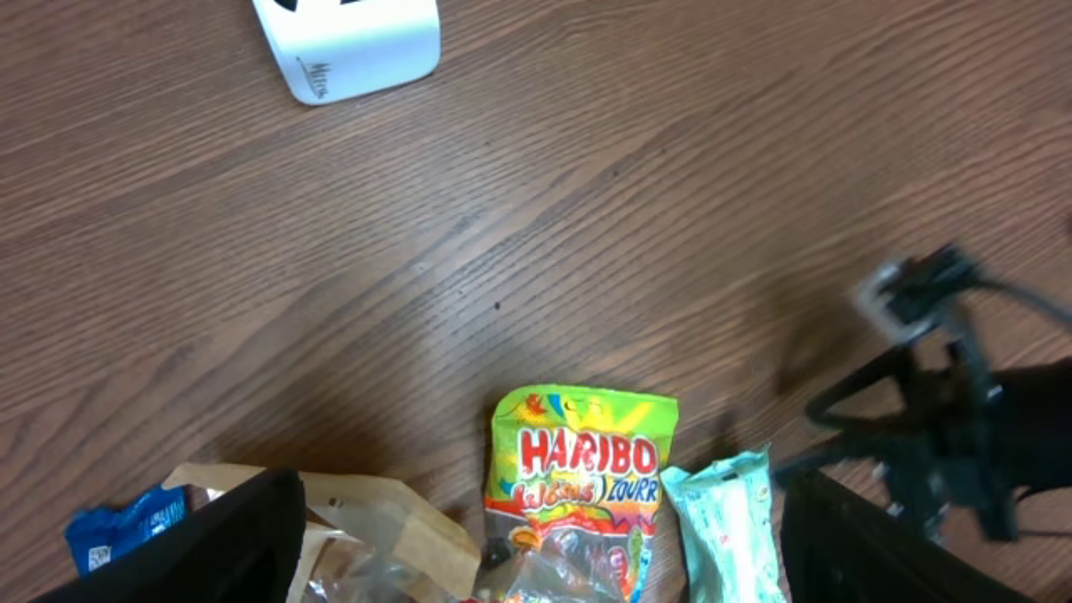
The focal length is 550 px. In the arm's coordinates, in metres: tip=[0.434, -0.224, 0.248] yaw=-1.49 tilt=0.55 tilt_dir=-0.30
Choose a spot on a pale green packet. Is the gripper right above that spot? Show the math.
Pale green packet: pixel (721, 496)
Where the gripper would land: (444, 377)
Gap right in the image ≈ 0.170 m
Gap up in the image ≈ -0.072 m
Image right, in the arm's axes = (cos(yaw), sin(yaw)) = (cos(-1.49), sin(-1.49)) = (0.081, -0.997)
Image up, in the arm's axes = (-sin(yaw), cos(yaw)) = (0.997, 0.081)
Move = gap right * image right + gap up * image up = 0.170 * (0.081, -0.997) + (-0.072) * (0.997, 0.081) = (-0.058, -0.175) m
Target = tip + move = (0.434, -0.224) + (-0.058, -0.175) = (0.376, -0.399) m
Length of the move = sqrt((-0.058)^2 + (-0.175)^2) = 0.184 m
Lined up (within 0.02 m)? 0.184 >= 0.02, so no
